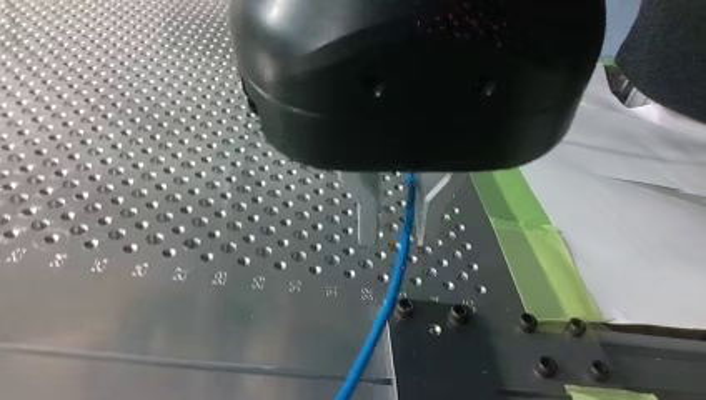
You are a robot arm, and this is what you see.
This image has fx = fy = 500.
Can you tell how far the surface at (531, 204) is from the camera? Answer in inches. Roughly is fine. approx. 16 in
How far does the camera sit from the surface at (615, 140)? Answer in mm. approx. 582 mm
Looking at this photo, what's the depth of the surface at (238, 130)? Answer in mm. approx. 398 mm
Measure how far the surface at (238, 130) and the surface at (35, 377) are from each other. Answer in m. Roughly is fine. approx. 0.24 m
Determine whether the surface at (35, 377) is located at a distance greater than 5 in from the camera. yep
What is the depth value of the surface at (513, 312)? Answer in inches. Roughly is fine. approx. 11 in
